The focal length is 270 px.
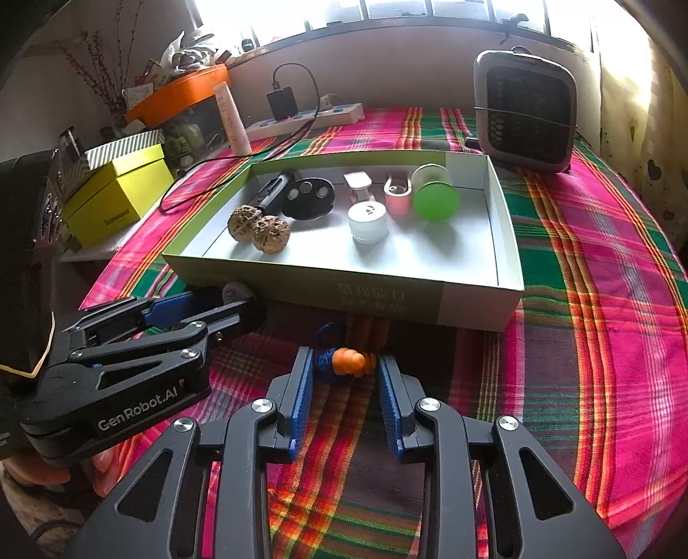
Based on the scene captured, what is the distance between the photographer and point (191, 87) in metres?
0.370

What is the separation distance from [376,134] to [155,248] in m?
0.340

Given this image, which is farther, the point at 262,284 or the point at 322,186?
the point at 322,186

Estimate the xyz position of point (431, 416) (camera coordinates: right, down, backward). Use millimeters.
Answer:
(28, 39, -72)

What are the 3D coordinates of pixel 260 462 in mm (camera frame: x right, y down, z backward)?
(-22, 47, -58)

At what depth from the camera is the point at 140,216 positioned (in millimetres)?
364

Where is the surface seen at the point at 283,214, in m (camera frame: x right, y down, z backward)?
(-0.053, -0.067, -0.231)

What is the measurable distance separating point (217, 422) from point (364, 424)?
6.6cm

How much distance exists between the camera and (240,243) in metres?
0.217

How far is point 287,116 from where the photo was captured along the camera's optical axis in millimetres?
439

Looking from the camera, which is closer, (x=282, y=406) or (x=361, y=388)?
(x=282, y=406)

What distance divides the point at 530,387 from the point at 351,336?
0.327 ft

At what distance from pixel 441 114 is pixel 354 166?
1.022 ft

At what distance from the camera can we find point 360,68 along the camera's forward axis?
0.430 metres

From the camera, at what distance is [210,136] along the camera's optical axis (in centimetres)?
51.0

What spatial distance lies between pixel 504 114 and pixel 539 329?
0.715ft

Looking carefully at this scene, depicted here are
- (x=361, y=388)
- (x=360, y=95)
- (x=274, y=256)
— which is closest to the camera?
(x=361, y=388)

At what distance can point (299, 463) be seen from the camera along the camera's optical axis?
0.333 feet

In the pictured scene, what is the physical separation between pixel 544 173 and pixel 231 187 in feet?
1.105

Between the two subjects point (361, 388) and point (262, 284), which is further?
point (262, 284)

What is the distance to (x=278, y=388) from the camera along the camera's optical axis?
0.089 m

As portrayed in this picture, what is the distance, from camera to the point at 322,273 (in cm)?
12.8

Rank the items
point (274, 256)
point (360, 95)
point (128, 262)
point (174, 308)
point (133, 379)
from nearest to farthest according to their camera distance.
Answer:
point (133, 379) → point (174, 308) → point (274, 256) → point (128, 262) → point (360, 95)
